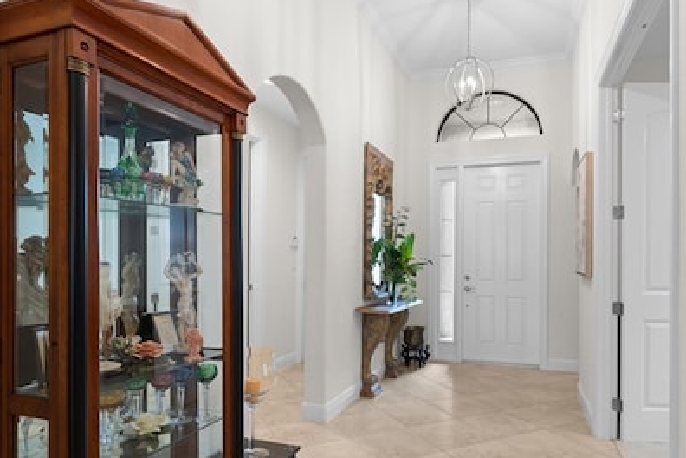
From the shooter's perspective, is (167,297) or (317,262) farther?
(317,262)

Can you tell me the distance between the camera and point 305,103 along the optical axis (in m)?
3.62

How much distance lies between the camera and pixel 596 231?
11.2ft

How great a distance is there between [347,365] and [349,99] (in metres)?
2.11

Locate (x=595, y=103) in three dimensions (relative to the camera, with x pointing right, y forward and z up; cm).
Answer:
(176, 358, 87)

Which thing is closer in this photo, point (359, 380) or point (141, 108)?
point (141, 108)

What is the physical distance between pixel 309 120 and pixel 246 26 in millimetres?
1018

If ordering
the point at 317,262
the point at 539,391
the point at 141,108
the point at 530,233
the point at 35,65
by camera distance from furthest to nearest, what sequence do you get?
the point at 530,233 → the point at 539,391 → the point at 317,262 → the point at 141,108 → the point at 35,65

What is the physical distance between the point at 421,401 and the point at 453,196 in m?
2.56

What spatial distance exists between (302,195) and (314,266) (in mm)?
2719

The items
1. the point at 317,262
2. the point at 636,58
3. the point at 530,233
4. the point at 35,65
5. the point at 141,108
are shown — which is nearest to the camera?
the point at 35,65

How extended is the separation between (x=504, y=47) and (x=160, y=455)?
16.4ft

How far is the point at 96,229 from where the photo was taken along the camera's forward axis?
1.37 metres

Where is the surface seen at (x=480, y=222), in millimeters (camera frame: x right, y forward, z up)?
(1549, 5768, 60)

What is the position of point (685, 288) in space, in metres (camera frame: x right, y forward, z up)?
(1.06, 1.54, -0.19)

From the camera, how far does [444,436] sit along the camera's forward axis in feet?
11.1

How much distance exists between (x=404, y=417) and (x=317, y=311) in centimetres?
103

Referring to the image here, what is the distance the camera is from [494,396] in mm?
4324

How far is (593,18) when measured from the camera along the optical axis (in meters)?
3.75

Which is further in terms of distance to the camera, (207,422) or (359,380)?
(359,380)

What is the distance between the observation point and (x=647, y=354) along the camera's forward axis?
3.19 m

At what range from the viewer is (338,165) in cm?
403

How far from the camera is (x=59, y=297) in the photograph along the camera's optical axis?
4.26 feet
